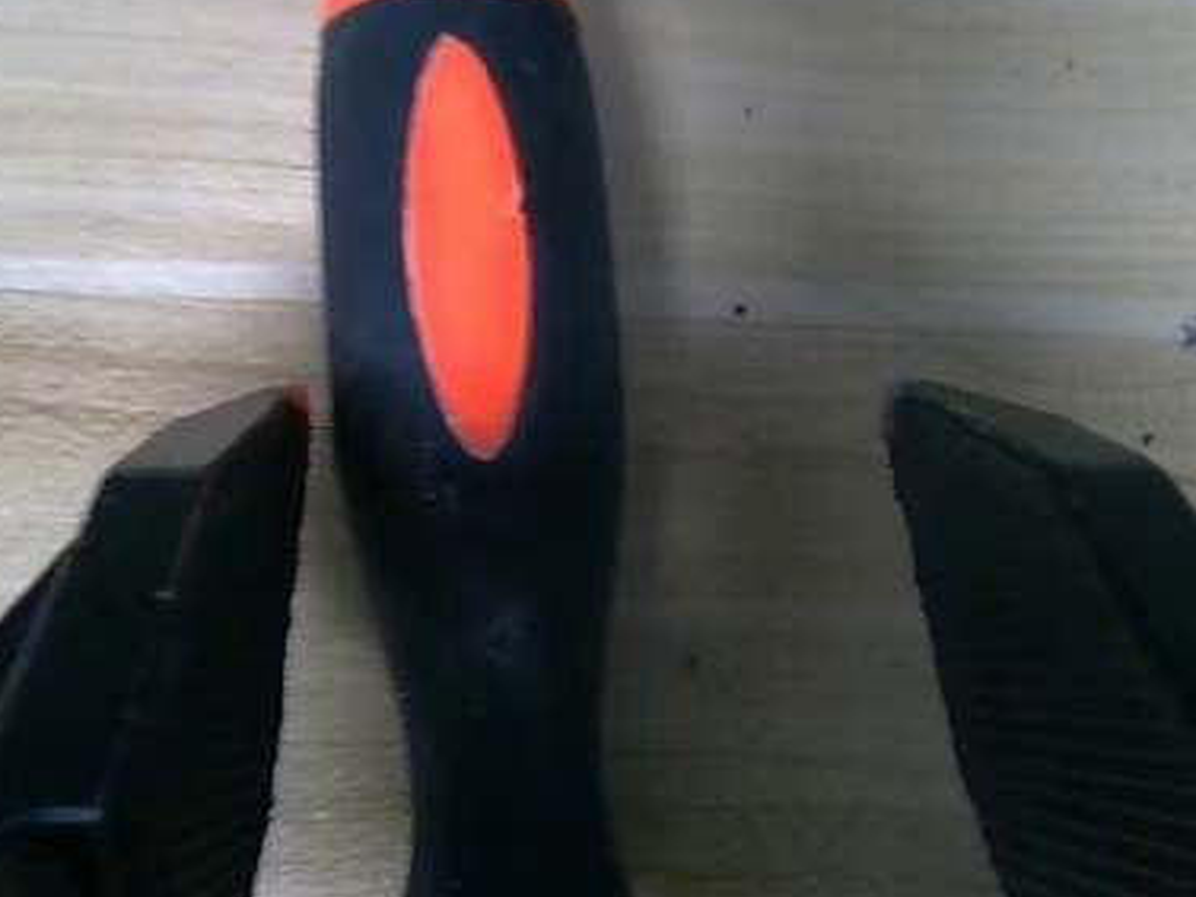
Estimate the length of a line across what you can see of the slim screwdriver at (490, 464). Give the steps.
Actual size ≈ 2.3 cm
Edges: (340, 474), (623, 457)
Size in the image = sqrt((623 - 340)^2 + (474 - 457)^2) = 284 px
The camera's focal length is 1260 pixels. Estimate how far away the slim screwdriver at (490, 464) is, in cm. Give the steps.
Depth = focal length * actual size / size in the image = 1260 * 2.3 / 284 = 10.2 cm
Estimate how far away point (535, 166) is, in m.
0.101
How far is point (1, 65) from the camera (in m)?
0.125
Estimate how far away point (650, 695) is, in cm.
11.2
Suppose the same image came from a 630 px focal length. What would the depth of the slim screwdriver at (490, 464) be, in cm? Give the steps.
Depth = focal length * actual size / size in the image = 630 * 2.3 / 284 = 5.1 cm
